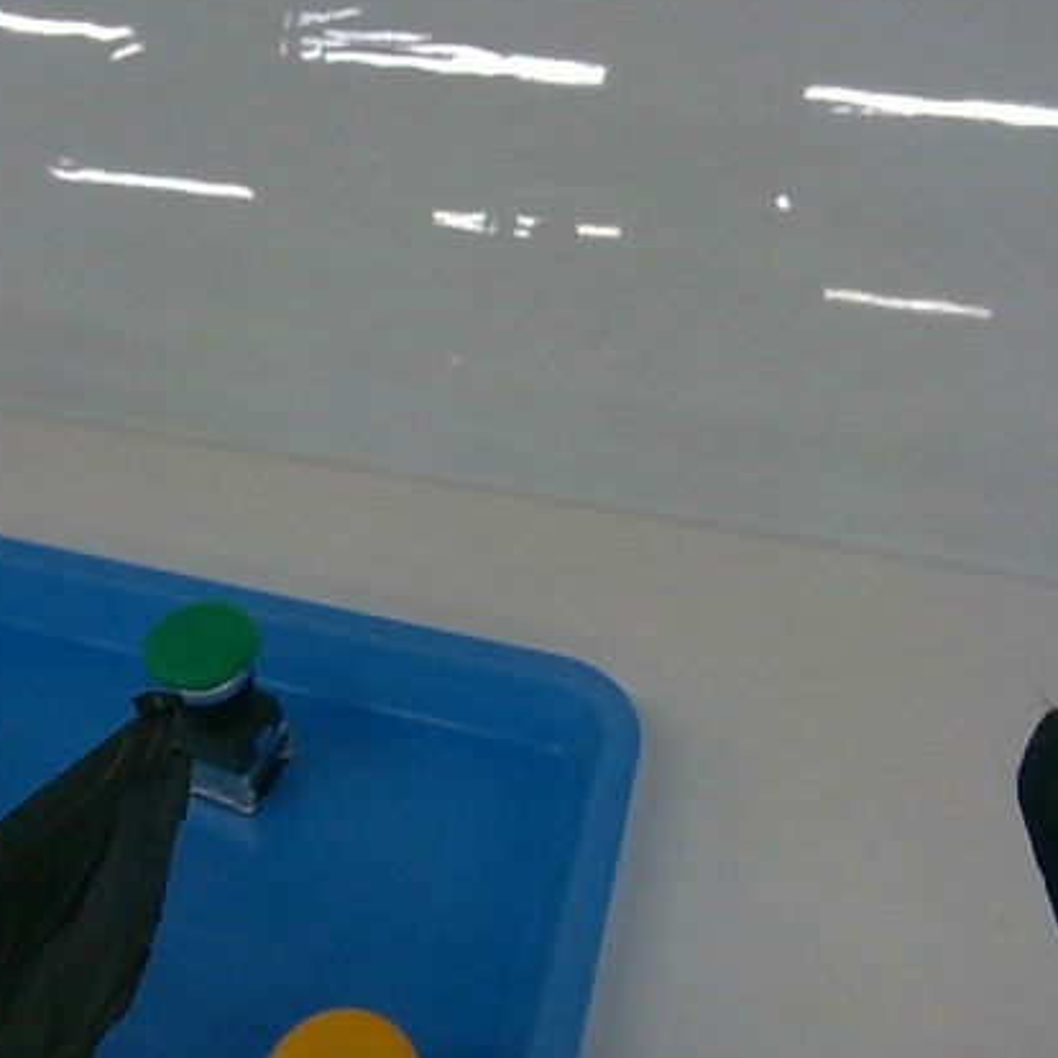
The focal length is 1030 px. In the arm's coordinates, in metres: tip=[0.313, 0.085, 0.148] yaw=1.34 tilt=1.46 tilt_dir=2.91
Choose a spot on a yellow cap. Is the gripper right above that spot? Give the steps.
Yellow cap: pixel (343, 1056)
Spot straight below the gripper: below the picture
Gap right in the picture ≈ -0.051 m
Gap up in the picture ≈ 0.052 m
Picture right, in the arm's axes = (cos(yaw), sin(yaw)) = (cos(1.34), sin(1.34)) = (0.229, 0.973)
Picture up, in the arm's axes = (-sin(yaw), cos(yaw)) = (-0.973, 0.229)
Move = gap right × picture right + gap up × picture up = -0.051 × (0.229, 0.973) + 0.052 × (-0.973, 0.229) = (-0.062, -0.038) m
Goal = tip + move = (0.313, 0.085) + (-0.062, -0.038) = (0.251, 0.047) m
Length of the move = √((-0.062)² + (-0.038)²) = 0.073 m
Lined up (within 0.02 m)? 0.073 ≥ 0.02, so no
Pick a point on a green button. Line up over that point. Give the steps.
Green button: pixel (200, 647)
Spot straight below the gripper: below the picture
Gap right in the picture ≈ -0.116 m
Gap up in the picture ≈ 0.180 m
Picture right, in the arm's axes = (cos(yaw), sin(yaw)) = (cos(1.34), sin(1.34)) = (0.229, 0.973)
Picture up, in the arm's axes = (-sin(yaw), cos(yaw)) = (-0.973, 0.229)
Move = gap right × picture right + gap up × picture up = -0.116 × (0.229, 0.973) + 0.180 × (-0.973, 0.229) = (-0.202, -0.072) m
Goal = tip + move = (0.313, 0.085) + (-0.202, -0.072) = (0.111, 0.013) m
Length of the move = √((-0.202)² + (-0.072)²) = 0.214 m
Lined up before the move (within 0.02 m)? 0.214 ≥ 0.02, so no
